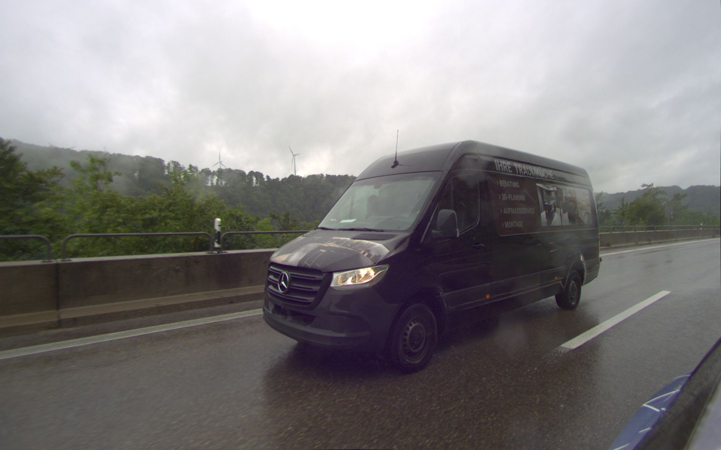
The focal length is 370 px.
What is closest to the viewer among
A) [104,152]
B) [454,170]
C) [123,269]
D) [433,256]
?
[433,256]

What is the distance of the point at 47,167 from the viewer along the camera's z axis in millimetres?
12816

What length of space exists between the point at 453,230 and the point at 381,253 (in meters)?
0.90

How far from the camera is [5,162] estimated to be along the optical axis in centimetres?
1250

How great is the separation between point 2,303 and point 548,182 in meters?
8.31

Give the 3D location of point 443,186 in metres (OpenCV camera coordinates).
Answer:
(1.04, -0.38, 4.38)

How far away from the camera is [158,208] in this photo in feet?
39.1

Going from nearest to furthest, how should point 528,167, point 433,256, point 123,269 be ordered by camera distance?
point 433,256 → point 528,167 → point 123,269

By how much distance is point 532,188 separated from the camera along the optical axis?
563 cm

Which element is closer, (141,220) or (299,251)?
(299,251)

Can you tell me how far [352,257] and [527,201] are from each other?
314 cm

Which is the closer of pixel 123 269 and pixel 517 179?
pixel 517 179

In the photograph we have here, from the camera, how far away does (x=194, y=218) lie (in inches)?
527

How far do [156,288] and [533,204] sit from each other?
6353 mm

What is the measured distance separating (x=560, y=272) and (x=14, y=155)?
16.3m

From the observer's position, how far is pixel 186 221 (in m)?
12.3

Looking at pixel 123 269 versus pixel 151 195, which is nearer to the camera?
pixel 123 269

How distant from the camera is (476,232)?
454cm

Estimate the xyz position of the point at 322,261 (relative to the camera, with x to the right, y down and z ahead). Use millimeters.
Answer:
(-346, 410, 3921)

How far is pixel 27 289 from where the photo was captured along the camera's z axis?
542 centimetres

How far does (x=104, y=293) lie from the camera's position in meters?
6.03

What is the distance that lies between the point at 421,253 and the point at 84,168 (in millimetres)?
19645

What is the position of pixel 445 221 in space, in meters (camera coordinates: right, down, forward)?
(0.98, 0.00, 4.08)
